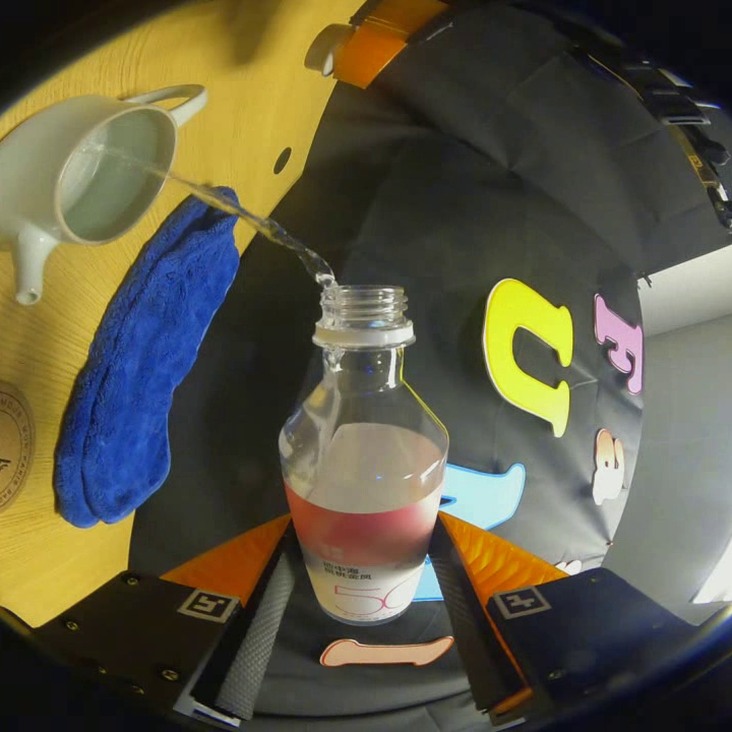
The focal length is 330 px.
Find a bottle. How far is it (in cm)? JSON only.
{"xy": [362, 438], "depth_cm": 8.7}
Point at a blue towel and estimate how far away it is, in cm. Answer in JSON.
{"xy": [113, 443], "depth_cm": 19.9}
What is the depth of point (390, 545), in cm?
8.9
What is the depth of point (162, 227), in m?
0.205
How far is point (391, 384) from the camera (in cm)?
9.1
